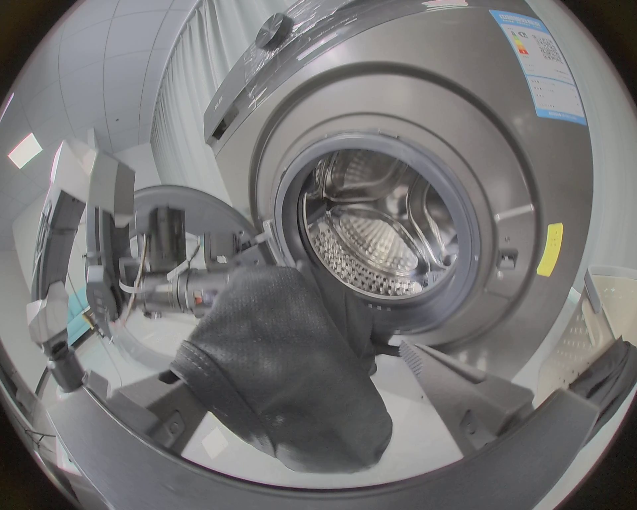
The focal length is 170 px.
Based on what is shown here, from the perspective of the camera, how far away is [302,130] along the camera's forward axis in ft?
0.657

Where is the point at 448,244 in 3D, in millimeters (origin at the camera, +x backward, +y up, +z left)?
(-415, 28, -364)

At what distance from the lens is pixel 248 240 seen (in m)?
0.328

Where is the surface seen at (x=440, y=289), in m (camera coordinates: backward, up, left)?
(-0.243, -0.057, -0.198)

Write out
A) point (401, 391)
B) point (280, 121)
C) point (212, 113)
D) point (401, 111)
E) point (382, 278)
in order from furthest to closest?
1. point (382, 278)
2. point (401, 391)
3. point (212, 113)
4. point (280, 121)
5. point (401, 111)

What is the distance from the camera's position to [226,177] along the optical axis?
0.349 metres

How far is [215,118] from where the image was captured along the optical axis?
262 millimetres

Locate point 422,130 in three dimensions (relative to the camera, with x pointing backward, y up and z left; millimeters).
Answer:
(-127, 118, -98)

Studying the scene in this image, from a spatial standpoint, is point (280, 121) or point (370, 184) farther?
point (370, 184)

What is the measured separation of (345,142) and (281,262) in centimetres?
28.0

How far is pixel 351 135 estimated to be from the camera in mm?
165

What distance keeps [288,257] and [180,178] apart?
2.710m

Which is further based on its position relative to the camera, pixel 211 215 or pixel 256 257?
pixel 256 257

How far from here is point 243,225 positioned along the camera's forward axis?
320mm

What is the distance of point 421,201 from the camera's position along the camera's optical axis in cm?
39.3

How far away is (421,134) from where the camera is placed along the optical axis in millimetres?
129

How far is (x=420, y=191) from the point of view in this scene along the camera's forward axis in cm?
38.4

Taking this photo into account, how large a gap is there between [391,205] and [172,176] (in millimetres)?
3318

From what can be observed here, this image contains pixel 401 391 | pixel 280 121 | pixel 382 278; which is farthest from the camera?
pixel 382 278

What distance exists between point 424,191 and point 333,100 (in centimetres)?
33.6

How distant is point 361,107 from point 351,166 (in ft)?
1.181

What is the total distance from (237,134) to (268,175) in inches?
3.99

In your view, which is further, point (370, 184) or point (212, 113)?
point (370, 184)
